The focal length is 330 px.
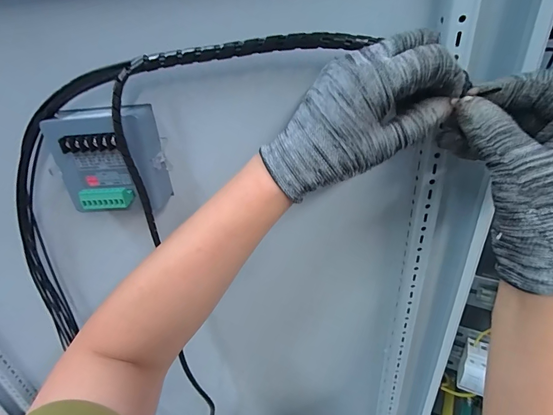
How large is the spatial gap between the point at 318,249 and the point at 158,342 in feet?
0.633

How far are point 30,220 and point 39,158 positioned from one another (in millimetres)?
73

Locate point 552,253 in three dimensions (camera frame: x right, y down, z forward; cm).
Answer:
(15.8, 2.7, 19.2)

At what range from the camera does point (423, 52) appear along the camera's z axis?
0.203m

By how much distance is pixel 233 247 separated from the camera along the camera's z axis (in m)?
0.253

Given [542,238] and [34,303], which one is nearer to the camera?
[542,238]

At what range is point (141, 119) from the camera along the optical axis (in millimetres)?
282

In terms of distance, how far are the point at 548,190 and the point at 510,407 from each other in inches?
6.26

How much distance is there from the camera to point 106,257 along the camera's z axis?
41.5cm

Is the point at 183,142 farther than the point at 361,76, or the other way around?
the point at 183,142

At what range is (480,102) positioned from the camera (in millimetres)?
217

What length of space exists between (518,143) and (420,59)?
7.7cm

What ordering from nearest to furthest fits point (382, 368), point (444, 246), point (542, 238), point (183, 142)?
point (542, 238) < point (183, 142) < point (444, 246) < point (382, 368)

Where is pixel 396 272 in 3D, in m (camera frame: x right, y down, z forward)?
(0.135, 0.073, 0.370)

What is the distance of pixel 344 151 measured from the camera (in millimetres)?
222

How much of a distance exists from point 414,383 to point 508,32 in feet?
1.455

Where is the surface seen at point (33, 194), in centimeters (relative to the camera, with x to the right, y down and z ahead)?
(-25.4, -1.3, 33.2)

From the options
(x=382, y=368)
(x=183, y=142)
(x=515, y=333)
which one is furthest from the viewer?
(x=382, y=368)

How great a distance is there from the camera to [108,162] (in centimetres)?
29.0

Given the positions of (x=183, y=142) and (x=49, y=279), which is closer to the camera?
(x=183, y=142)

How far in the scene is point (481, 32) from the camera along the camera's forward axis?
26.8cm

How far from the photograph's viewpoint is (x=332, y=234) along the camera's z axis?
359 mm

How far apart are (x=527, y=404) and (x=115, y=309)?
1.007 ft
